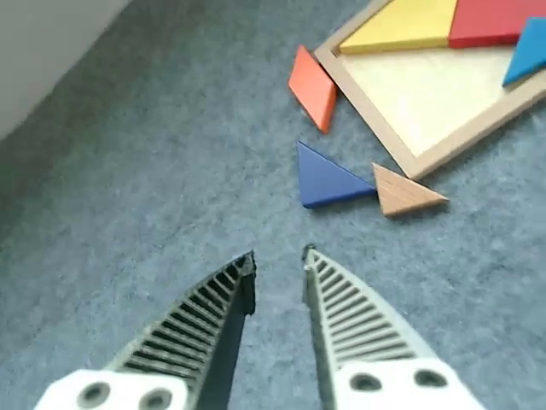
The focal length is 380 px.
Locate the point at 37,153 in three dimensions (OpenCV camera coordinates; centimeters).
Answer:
(-27.8, -6.2, 45.9)

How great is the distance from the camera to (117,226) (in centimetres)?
35.0

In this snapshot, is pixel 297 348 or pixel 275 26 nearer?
pixel 297 348

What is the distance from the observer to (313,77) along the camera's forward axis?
263 millimetres

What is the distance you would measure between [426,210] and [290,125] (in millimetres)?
112

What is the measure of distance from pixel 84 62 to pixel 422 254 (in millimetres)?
432

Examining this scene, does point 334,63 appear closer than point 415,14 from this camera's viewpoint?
No

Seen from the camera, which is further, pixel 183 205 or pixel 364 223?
pixel 183 205

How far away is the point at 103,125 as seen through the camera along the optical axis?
1.311 ft

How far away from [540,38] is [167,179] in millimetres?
268

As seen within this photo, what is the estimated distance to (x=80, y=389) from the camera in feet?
0.235

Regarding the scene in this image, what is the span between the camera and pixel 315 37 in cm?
28.3

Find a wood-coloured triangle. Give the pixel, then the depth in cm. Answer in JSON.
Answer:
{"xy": [405, 191], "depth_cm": 21.1}

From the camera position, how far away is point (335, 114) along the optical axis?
0.844 ft

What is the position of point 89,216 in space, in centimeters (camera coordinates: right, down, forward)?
(-17.8, 1.0, 37.6)

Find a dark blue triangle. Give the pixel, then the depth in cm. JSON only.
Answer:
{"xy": [328, 179], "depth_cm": 23.8}

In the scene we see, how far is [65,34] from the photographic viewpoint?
0.439 meters

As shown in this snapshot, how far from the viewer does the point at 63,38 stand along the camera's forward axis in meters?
0.442

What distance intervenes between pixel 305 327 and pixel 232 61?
219 mm
